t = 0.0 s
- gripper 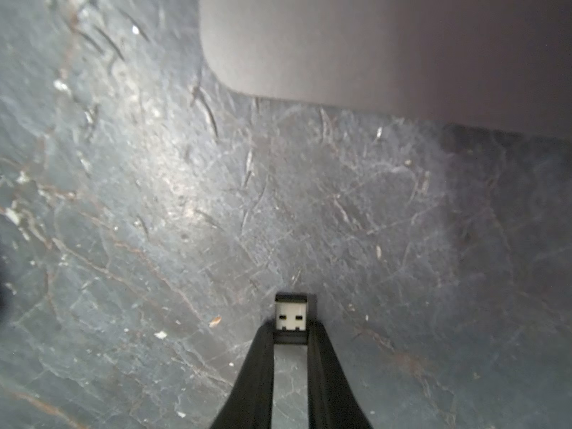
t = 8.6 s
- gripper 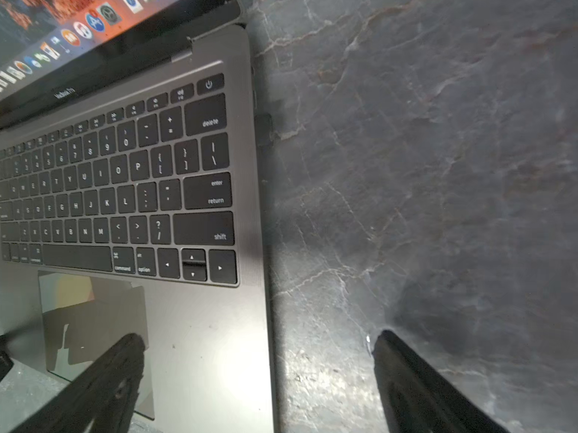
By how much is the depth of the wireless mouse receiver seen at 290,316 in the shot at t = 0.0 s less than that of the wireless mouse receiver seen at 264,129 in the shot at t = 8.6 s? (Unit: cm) 3.1 centimetres
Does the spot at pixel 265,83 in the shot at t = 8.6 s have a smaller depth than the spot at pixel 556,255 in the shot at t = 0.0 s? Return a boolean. false
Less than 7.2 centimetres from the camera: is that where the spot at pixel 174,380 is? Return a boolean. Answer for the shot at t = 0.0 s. false
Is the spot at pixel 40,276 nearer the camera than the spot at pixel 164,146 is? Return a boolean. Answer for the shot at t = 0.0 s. false
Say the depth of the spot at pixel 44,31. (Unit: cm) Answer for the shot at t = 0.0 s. 6.1 centimetres
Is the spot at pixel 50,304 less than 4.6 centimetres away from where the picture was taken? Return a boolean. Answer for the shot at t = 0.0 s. false
